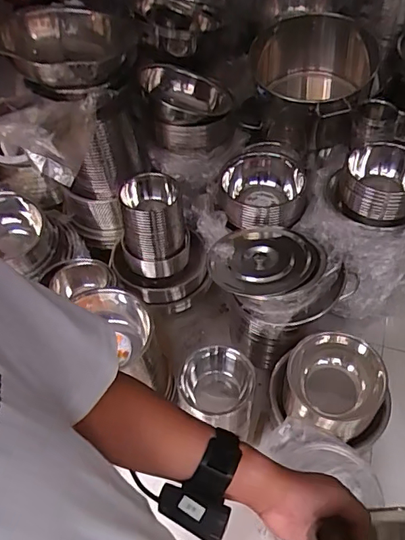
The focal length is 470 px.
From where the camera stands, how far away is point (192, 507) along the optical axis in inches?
17.25

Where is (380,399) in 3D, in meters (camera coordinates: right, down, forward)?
(0.434, 0.315, 1.120)

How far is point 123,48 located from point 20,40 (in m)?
0.278

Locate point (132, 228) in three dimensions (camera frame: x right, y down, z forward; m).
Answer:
(-0.214, -0.128, 1.485)

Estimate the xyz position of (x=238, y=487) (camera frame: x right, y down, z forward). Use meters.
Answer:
(0.036, 0.214, 0.456)

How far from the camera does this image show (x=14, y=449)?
0.257 metres

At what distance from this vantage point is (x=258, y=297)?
1190mm

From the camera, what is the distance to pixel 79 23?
143.1 centimetres

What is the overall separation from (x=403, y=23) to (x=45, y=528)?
232.2 cm

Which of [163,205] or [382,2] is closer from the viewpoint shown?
[163,205]

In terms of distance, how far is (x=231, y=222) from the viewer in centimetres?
144.6

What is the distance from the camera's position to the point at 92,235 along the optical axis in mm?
1749

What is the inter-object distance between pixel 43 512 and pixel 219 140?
1480 mm

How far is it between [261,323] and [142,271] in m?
0.487

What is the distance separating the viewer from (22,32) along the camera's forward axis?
139.9cm

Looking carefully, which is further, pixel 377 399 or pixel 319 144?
pixel 319 144

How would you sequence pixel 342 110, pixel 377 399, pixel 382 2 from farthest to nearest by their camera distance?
pixel 382 2 > pixel 342 110 > pixel 377 399

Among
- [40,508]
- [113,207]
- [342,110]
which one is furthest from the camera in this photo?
[113,207]

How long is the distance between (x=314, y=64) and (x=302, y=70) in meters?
0.058

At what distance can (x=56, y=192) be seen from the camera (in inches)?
73.53

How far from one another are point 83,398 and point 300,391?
837 mm

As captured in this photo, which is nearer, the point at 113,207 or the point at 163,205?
the point at 163,205

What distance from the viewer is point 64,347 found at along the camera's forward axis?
1.295ft
